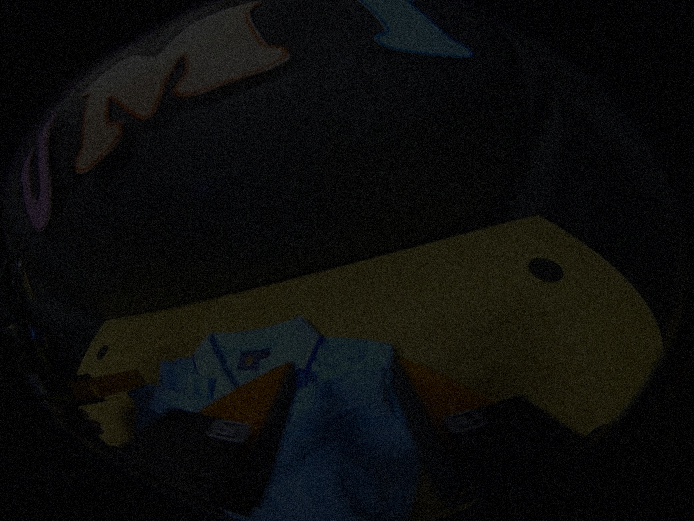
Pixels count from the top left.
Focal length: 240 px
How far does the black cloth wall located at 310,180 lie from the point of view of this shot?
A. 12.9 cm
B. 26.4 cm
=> B. 26.4 cm
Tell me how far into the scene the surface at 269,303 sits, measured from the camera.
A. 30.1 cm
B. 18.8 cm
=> A. 30.1 cm
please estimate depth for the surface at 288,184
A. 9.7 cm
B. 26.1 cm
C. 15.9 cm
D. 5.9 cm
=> B. 26.1 cm
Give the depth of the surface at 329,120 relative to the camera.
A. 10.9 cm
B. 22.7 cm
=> B. 22.7 cm
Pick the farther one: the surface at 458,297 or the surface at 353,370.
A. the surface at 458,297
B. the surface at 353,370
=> A. the surface at 458,297
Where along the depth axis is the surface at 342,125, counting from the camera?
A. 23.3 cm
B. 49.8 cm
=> A. 23.3 cm
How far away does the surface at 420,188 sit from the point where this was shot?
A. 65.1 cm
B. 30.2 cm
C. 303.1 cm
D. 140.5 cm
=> B. 30.2 cm
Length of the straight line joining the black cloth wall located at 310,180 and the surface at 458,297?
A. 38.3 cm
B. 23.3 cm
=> B. 23.3 cm
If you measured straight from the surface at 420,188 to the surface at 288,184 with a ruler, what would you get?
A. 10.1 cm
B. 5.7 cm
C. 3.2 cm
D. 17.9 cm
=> D. 17.9 cm
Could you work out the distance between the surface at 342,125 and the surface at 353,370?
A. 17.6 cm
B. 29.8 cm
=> B. 29.8 cm
